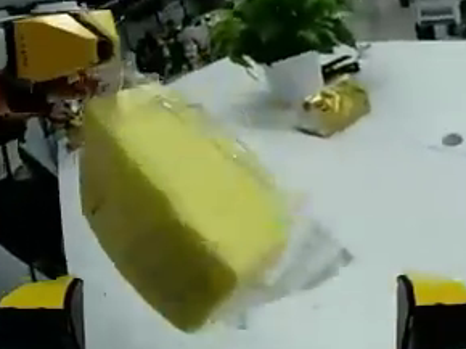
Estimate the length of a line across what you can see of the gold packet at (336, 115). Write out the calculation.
Actual size ≈ 8.6 cm
Opposite edges: (322, 92), (344, 129)
Size in pixels = √((344 - 322)² + (129 - 92)²) = 43 px
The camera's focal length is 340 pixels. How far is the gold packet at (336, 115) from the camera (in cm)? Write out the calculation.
Depth = focal length × actual size / size in pixels = 340 × 8.6 / 43 = 68.0 cm
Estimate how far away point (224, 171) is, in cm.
11.0
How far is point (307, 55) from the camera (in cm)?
77.7
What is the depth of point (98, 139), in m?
0.12
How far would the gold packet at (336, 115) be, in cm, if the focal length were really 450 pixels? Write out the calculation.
Depth = focal length × actual size / size in pixels = 450 × 8.6 / 43 = 90.0 cm
